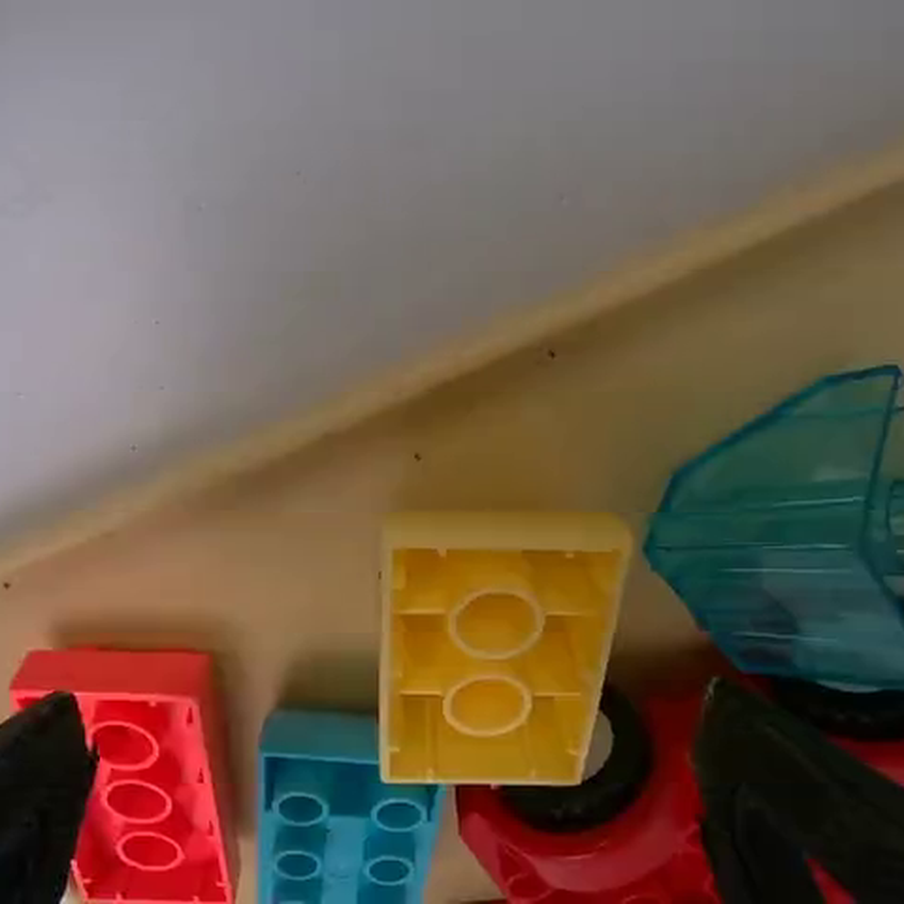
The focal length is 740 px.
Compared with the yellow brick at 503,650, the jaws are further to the left in the image.
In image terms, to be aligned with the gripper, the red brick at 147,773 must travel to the right.
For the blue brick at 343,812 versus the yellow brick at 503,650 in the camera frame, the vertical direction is down.
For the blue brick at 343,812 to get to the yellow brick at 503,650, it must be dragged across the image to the right.
